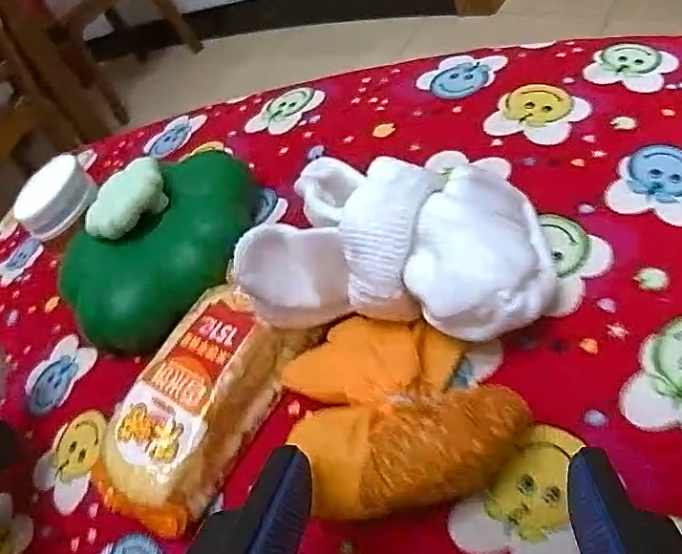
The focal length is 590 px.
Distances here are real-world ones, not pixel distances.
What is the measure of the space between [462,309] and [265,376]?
63mm

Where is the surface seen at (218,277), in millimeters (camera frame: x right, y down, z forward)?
(-44, 0, 206)

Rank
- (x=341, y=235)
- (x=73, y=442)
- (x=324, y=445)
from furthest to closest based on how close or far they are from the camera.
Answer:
(x=73, y=442), (x=341, y=235), (x=324, y=445)

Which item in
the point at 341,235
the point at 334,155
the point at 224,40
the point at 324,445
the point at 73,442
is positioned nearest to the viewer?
the point at 324,445

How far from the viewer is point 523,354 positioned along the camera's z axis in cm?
15.1

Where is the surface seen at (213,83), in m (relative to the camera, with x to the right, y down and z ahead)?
(-0.402, -0.584, 1.712)

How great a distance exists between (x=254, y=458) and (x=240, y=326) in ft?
0.125

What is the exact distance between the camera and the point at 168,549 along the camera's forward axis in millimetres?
156

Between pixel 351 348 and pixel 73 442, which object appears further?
pixel 73 442

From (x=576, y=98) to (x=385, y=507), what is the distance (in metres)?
0.171

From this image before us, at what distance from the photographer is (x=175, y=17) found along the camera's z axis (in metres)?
1.848

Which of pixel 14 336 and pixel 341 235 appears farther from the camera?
pixel 14 336

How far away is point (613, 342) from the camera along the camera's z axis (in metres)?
0.143

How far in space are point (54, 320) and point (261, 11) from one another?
1.769 metres

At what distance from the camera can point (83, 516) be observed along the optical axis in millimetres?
175

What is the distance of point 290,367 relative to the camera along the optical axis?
0.543 feet

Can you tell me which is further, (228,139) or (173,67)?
(173,67)

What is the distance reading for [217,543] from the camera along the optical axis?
8.6 cm

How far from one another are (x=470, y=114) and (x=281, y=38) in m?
1.688

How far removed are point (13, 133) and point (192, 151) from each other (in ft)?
3.587

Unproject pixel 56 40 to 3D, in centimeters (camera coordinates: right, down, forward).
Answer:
(-87.1, -69.7, 152.0)

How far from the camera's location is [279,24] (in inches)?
70.51

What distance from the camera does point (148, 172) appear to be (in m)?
0.218
